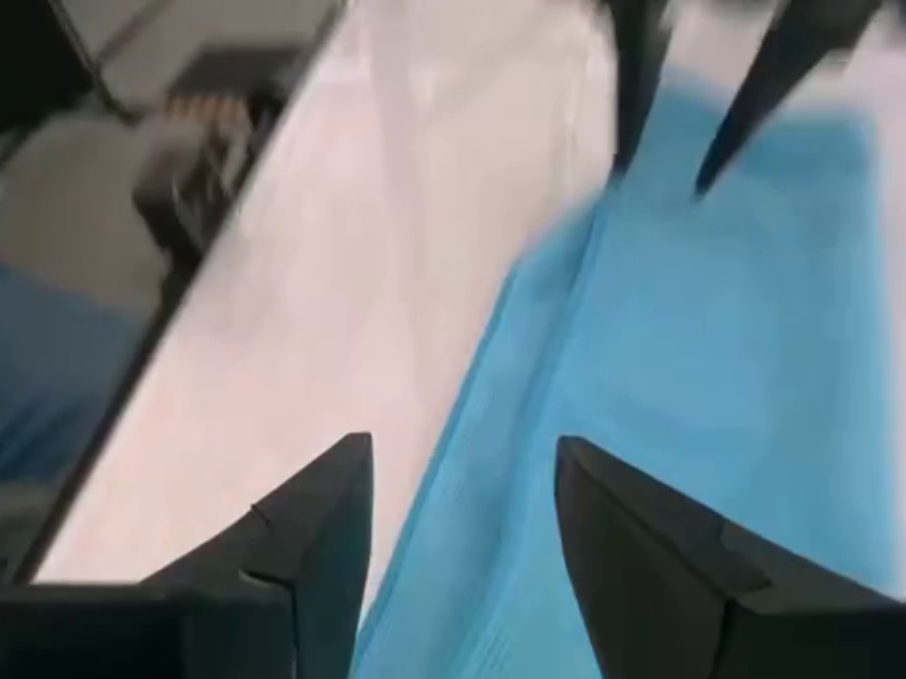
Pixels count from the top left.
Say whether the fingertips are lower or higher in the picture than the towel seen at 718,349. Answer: lower
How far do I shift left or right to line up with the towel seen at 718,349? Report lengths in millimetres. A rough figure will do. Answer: 121 to the right
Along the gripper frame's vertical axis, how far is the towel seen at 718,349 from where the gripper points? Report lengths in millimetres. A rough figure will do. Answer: 38 down
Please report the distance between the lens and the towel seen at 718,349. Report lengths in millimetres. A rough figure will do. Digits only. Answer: 265
